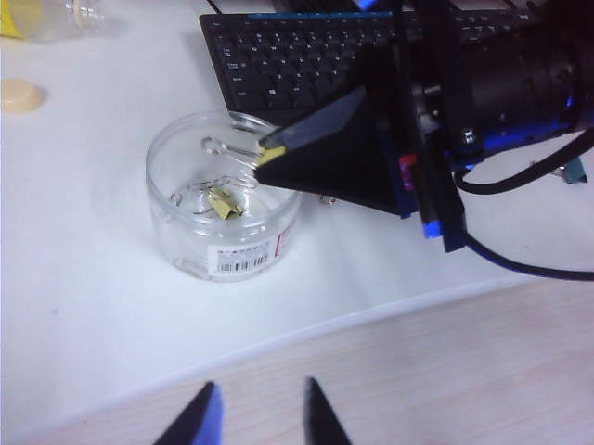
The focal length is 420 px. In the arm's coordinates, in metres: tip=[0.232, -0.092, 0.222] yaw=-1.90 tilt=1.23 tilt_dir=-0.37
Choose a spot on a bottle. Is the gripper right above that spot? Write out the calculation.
Bottle: pixel (38, 20)
Going straight down, the gripper lands: below the picture
Offset right in the picture ~ -0.235 m
Offset up in the picture ~ 0.367 m
Picture right, in the arm's axes = (cos(yaw), sin(yaw)) = (cos(-1.90), sin(-1.90)) = (-0.323, -0.946)
Picture up, in the arm's axes = (-sin(yaw), cos(yaw)) = (0.946, -0.323)
Move = offset right * picture right + offset up * picture up = -0.235 * (-0.323, -0.946) + 0.367 * (0.946, -0.323) = (0.423, 0.104) m
Target = tip + move = (0.232, -0.092) + (0.423, 0.104) = (0.655, 0.012) m
Distance to move = sqrt(0.423**2 + 0.104**2) = 0.436 m
Lined up (within 0.02 m)? 0.436 >= 0.02, so no
